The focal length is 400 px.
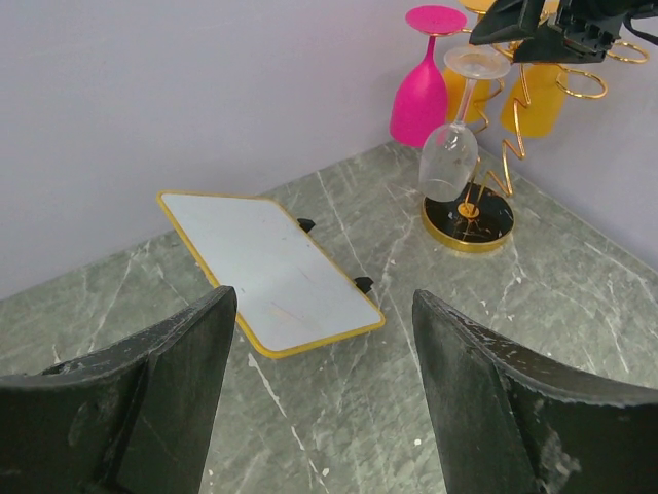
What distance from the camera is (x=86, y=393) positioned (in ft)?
0.209

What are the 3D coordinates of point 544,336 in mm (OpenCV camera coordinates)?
(302, 120, 557)

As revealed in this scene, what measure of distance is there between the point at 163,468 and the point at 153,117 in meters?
0.539

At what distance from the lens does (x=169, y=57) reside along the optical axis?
50.0 cm

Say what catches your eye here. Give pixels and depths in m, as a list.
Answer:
- white board (272, 273): 0.508 m

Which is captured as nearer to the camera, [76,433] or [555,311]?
[76,433]

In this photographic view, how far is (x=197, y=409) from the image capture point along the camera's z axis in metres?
0.116

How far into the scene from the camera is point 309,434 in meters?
0.473

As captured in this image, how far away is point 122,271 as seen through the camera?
62.3 centimetres

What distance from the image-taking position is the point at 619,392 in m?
0.065

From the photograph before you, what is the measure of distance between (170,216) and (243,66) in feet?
0.777

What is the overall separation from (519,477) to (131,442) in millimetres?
75

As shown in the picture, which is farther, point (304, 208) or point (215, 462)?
point (304, 208)

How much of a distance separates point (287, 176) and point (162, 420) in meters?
0.680

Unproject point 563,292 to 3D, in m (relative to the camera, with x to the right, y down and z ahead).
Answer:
(0.356, 0.065, 0.603)

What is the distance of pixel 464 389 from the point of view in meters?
0.102

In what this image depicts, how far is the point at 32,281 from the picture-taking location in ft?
1.970

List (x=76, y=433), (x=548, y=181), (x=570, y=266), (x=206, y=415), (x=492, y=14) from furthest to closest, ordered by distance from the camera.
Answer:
1. (x=548, y=181)
2. (x=570, y=266)
3. (x=492, y=14)
4. (x=206, y=415)
5. (x=76, y=433)
